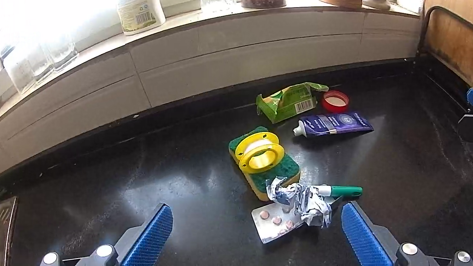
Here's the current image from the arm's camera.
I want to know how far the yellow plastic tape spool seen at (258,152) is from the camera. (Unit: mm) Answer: 256
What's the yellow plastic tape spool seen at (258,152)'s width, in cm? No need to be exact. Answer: 5
